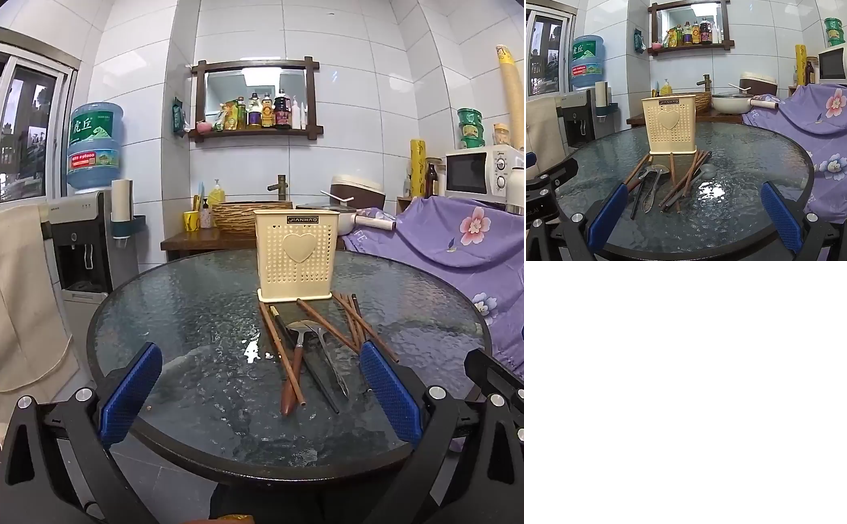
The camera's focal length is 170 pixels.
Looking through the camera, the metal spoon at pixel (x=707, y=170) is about 34.4cm away.
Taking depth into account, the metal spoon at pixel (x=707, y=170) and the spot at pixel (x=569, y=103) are 110.8cm apart.
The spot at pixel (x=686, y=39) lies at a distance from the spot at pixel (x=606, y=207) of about 143.2cm.
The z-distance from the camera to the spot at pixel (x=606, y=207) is 7.7cm.
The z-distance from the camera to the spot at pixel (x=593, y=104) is 97.3cm.
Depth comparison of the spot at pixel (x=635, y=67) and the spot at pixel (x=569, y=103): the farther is the spot at pixel (x=635, y=67).
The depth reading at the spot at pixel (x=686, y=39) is 125.3cm.
